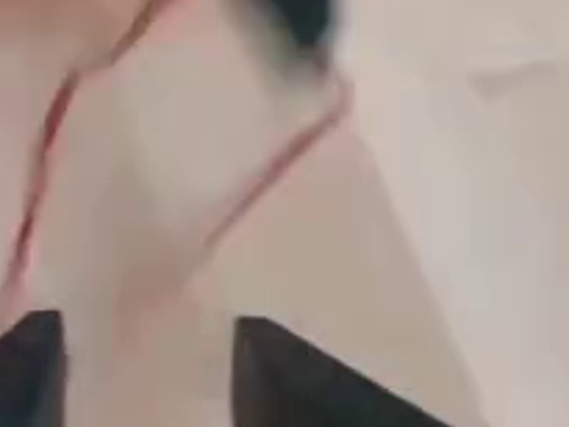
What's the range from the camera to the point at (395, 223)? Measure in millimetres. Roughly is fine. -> 308
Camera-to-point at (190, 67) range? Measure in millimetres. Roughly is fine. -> 333
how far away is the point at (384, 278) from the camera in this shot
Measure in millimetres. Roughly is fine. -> 297
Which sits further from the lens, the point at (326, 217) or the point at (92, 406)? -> point at (326, 217)
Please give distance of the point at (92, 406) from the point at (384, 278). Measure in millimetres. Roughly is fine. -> 100
